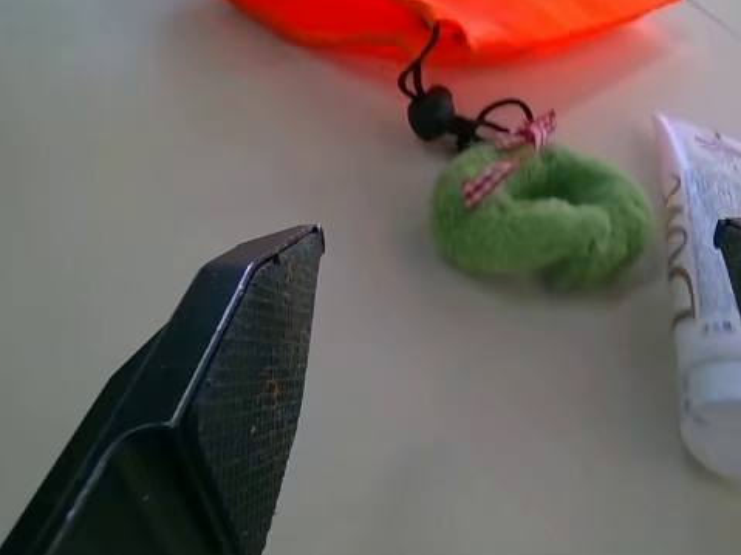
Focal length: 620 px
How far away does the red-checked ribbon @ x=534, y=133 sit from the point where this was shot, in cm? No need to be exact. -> 20 centimetres
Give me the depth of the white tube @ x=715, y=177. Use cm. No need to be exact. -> 21 centimetres
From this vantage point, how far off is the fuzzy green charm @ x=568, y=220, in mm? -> 173 millimetres
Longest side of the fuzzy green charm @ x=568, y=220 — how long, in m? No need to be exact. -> 0.07 metres
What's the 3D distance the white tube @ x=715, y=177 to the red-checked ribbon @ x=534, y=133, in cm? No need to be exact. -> 7 centimetres
